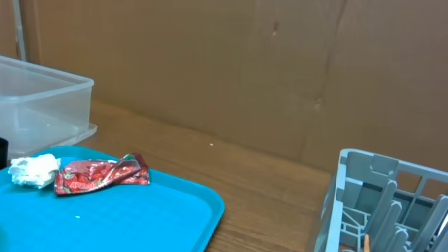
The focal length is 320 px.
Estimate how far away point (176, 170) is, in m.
0.539
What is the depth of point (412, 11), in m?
0.458
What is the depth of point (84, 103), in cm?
58.1
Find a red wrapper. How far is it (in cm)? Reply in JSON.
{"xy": [85, 176], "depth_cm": 45.2}
